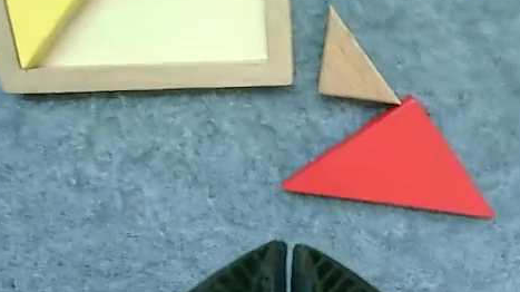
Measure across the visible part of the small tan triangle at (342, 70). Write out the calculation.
True size ≈ 2.3 cm
Edges: (318, 87), (366, 54)
Apparent size = √((366 − 318)² + (87 − 54)²) = 58 px
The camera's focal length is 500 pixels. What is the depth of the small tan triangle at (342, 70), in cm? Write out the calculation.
Depth = focal length × true size / apparent size = 500 × 2.3 / 58 = 19.8 cm
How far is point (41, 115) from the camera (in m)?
0.22
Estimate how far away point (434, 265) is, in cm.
24.0
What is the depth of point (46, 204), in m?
0.23
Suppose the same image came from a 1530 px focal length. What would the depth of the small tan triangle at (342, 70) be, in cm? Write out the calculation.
Depth = focal length × true size / apparent size = 1530 × 2.3 / 58 = 60.7 cm
